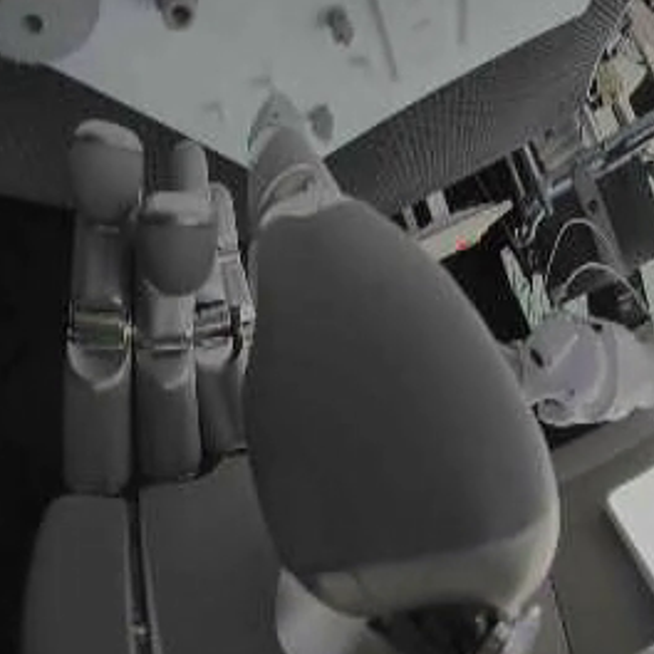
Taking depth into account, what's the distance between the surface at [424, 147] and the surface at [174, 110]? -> 355 millimetres.
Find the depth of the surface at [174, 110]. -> 193 millimetres.
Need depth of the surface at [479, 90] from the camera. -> 325 millimetres.
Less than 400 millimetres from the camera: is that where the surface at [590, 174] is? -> No.
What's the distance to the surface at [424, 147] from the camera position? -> 433 millimetres.
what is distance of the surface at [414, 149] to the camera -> 430 millimetres.
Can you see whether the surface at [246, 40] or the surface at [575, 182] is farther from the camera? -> The surface at [575, 182].
